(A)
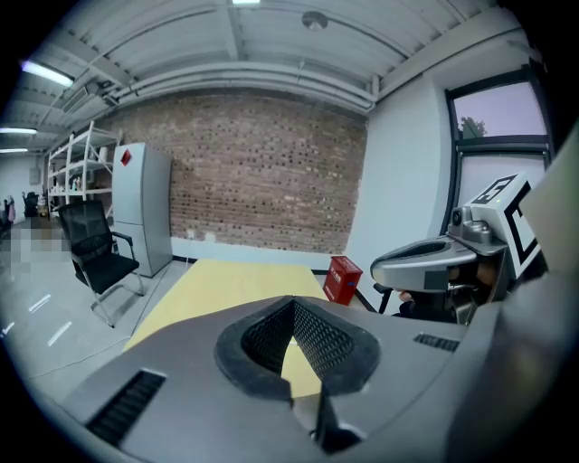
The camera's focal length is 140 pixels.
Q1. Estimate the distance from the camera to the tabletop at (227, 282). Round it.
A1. Approximately 0.5m.

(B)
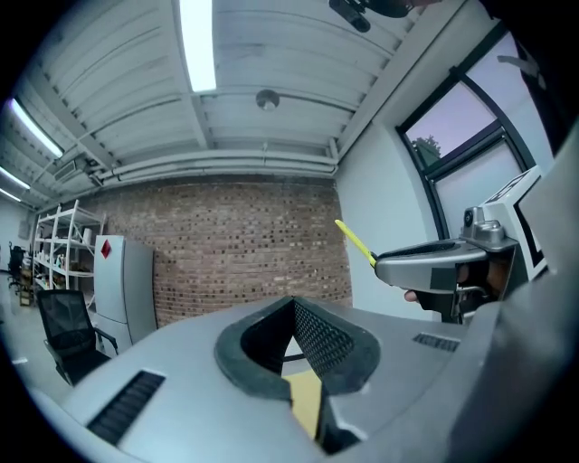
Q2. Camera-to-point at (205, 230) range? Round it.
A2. 1.5m from the camera.

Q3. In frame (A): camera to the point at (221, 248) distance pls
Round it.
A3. Around 1.7m.

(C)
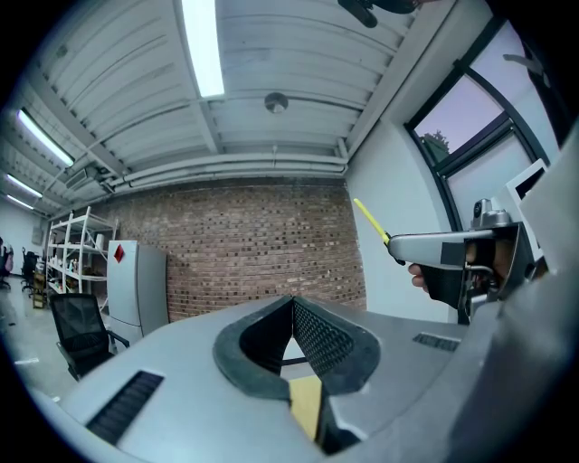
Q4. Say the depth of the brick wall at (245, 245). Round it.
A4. Roughly 1.6m.

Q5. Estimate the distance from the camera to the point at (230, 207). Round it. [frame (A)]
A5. I'd say 1.6m.

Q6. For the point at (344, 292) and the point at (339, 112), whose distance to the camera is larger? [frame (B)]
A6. The point at (344, 292) lies farther out.

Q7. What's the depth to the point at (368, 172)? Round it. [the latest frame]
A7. Somewhere near 1.5m.

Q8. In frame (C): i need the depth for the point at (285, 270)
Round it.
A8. Roughly 1.6m from the viewpoint.

